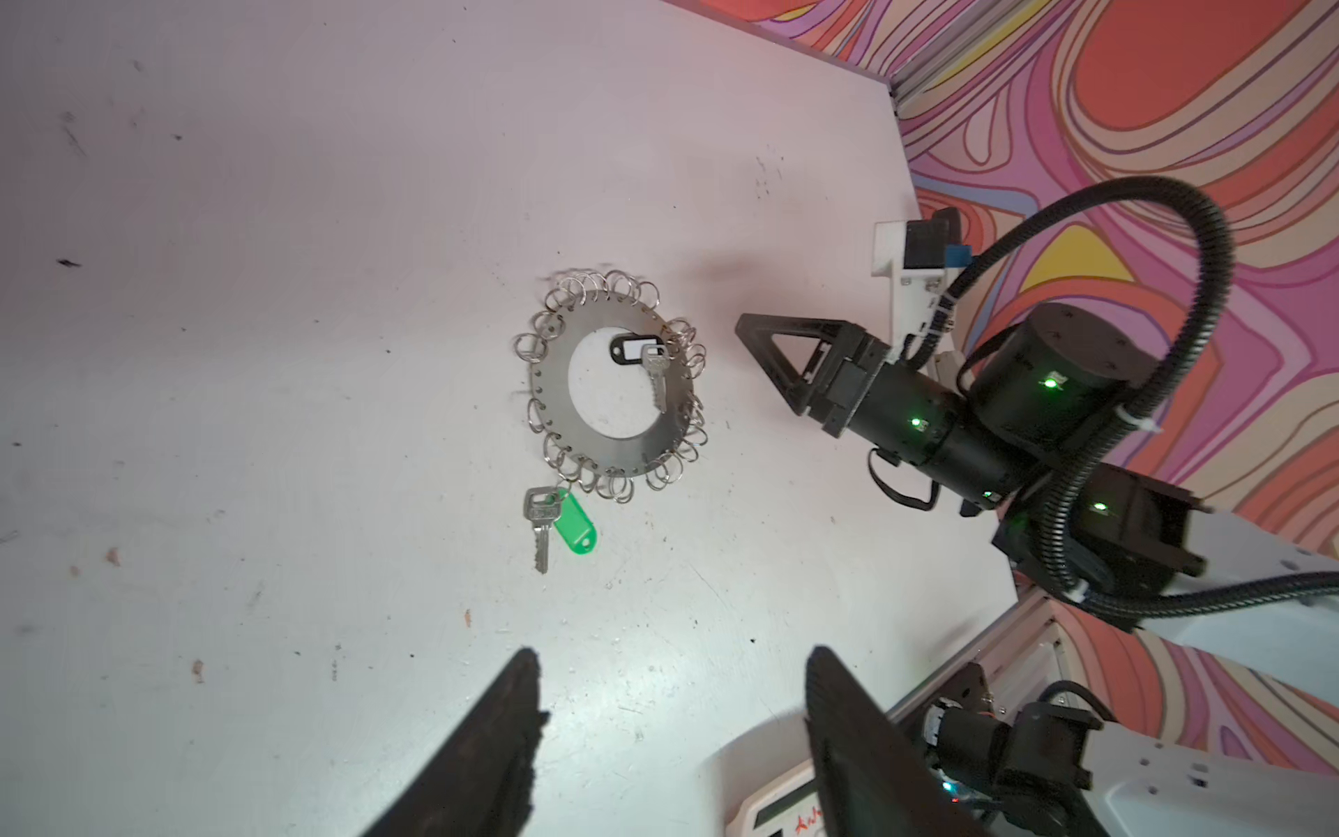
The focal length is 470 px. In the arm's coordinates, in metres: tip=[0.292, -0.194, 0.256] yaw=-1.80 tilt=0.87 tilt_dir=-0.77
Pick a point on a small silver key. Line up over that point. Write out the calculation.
Small silver key: pixel (541, 498)
Going straight down, the gripper lands at: (467, 585)
Error right in the image ≈ 0.043 m
Error up in the image ≈ 0.053 m
Image right, in the arm's axes = (cos(yaw), sin(yaw)) = (cos(-1.80), sin(-1.80)) = (-0.227, -0.974)
Image up, in the arm's axes = (-sin(yaw), cos(yaw)) = (0.974, -0.227)
Move = error right × image right + error up × image up = 0.043 × (-0.227, -0.974) + 0.053 × (0.974, -0.227) = (0.042, -0.054) m
Goal = tip + move = (0.292, -0.194) + (0.042, -0.054) = (0.334, -0.248) m
Distance to move = √(0.042² + (-0.054)²) = 0.068 m
Lined up already (within 0.02 m)? 0.068 ≥ 0.02, so no
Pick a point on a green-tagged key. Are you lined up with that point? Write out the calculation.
Green-tagged key: pixel (574, 524)
Going straight down, the gripper lands at: (467, 585)
Error right in the image ≈ 0.068 m
Error up in the image ≈ 0.036 m
Image right, in the arm's axes = (cos(yaw), sin(yaw)) = (cos(-1.80), sin(-1.80)) = (-0.227, -0.974)
Image up, in the arm's axes = (-sin(yaw), cos(yaw)) = (0.974, -0.227)
Move = error right × image right + error up × image up = 0.068 × (-0.227, -0.974) + 0.036 × (0.974, -0.227) = (0.020, -0.074) m
Goal = tip + move = (0.292, -0.194) + (0.020, -0.074) = (0.312, -0.268) m
Distance to move = √(0.020² + (-0.074)²) = 0.077 m
Lined up (within 0.02 m)? 0.077 ≥ 0.02, so no
